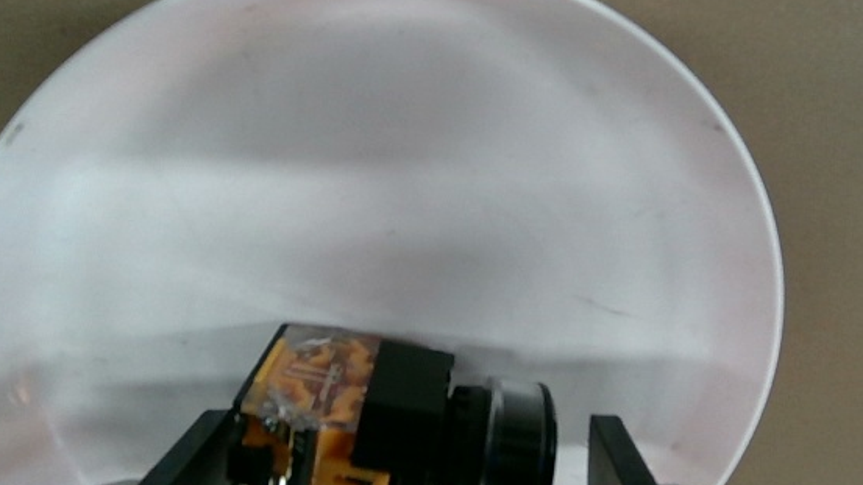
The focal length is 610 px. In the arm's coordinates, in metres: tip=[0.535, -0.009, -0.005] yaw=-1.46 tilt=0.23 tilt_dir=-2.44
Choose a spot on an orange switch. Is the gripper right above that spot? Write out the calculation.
Orange switch: pixel (392, 434)
Spot straight below the gripper: (418, 429)
Error right in the picture ≈ -0.007 m
Error up in the picture ≈ 0.027 m
Picture right, in the arm's axes = (cos(yaw), sin(yaw)) = (cos(-1.46), sin(-1.46)) = (0.111, -0.994)
Picture up, in the arm's axes = (-sin(yaw), cos(yaw)) = (0.994, 0.111)
Move = error right × picture right + error up × picture up = -0.007 × (0.111, -0.994) + 0.027 × (0.994, 0.111) = (0.026, 0.010) m
Goal = tip + move = (0.535, -0.009) + (0.026, 0.010) = (0.561, 0.001) m
Distance to move = √(0.026² + 0.010²) = 0.028 m
Lined up (within 0.02 m)? 0.028 ≥ 0.02, so no
